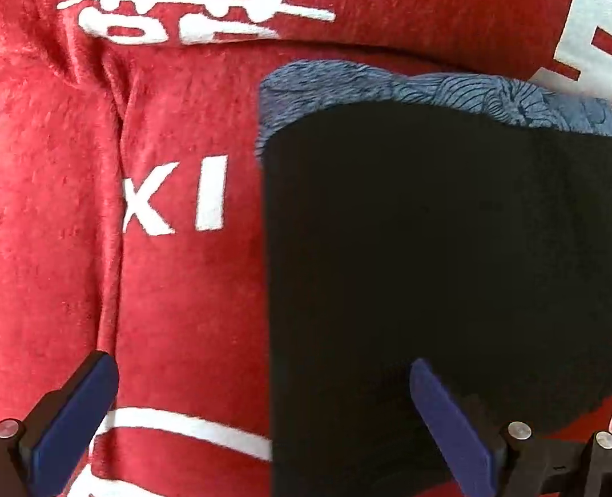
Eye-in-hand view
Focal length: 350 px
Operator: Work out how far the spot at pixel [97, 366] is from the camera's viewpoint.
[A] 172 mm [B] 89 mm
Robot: B
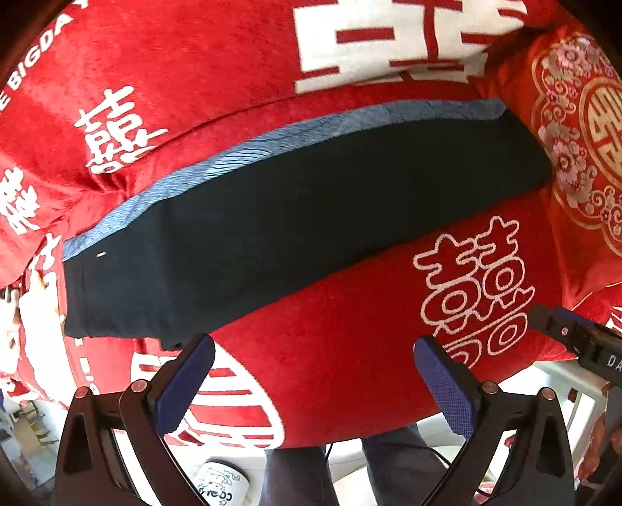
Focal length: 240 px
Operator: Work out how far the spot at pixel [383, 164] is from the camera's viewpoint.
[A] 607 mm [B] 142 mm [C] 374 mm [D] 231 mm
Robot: D
